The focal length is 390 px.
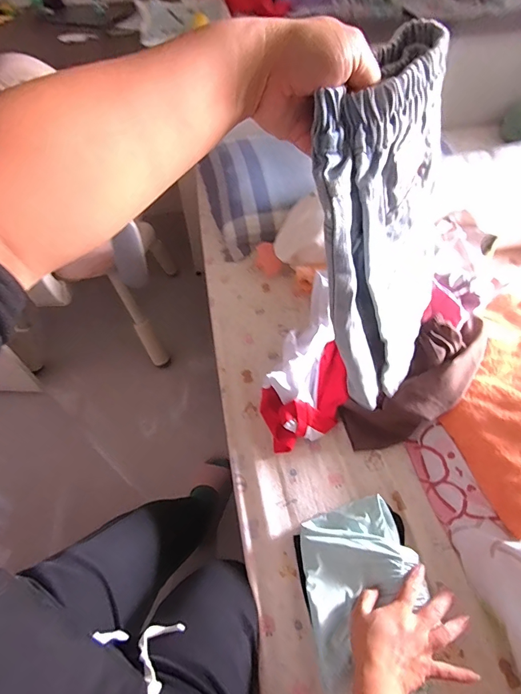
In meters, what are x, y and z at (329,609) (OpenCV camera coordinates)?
(0.091, 0.345, 0.515)

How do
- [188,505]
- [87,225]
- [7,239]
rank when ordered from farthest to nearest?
[188,505]
[87,225]
[7,239]

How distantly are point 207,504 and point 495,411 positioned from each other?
742mm

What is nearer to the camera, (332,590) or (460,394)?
(332,590)

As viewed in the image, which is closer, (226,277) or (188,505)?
(226,277)

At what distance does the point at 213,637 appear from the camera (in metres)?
0.469

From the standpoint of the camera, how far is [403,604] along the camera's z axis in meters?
0.487

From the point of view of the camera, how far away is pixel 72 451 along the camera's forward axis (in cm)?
163.7

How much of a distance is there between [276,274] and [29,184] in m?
0.687

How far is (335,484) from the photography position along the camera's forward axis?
0.625 meters

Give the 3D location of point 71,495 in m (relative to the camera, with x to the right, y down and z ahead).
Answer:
(-0.804, 0.631, 1.669)

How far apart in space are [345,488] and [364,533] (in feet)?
0.254

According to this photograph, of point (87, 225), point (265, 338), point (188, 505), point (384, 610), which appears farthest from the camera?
point (188, 505)

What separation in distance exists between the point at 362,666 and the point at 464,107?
1.527 metres

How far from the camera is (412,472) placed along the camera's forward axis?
0.630 metres

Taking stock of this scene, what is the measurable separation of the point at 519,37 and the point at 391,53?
4.509 ft

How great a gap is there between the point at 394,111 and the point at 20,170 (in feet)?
0.807

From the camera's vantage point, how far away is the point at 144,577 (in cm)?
57.6

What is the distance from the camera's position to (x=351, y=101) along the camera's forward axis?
271 millimetres

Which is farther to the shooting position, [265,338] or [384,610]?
[265,338]

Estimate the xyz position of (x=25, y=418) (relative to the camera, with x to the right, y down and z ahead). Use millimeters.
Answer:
(-891, 272, 1490)

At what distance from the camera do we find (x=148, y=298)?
151.2 cm

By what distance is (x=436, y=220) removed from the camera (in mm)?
812
